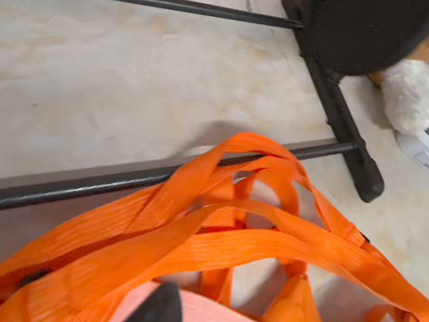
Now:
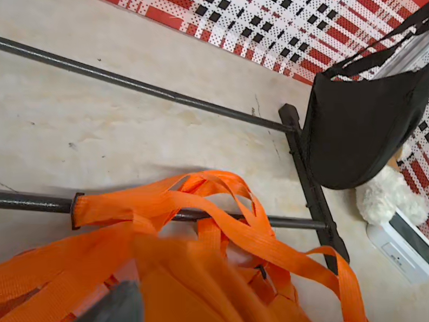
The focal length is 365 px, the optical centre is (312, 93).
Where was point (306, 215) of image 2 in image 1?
[328, 135]
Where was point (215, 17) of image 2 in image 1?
out of view
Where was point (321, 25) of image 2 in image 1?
out of view
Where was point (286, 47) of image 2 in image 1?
out of view
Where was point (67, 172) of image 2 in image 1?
out of view
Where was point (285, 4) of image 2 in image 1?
out of view
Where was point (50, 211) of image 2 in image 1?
out of view
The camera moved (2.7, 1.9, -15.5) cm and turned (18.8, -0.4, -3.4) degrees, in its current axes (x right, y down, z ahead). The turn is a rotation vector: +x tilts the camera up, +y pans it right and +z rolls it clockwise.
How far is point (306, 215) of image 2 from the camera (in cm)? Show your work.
Match in image 1: (328, 135)
Lens distortion: small, but non-square pixels can throw off triangulation
Estimated depth: about 60.0 cm
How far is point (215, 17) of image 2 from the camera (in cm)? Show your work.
Match in image 1: out of view, so can't triangulate
Estimated depth: about 74.1 cm
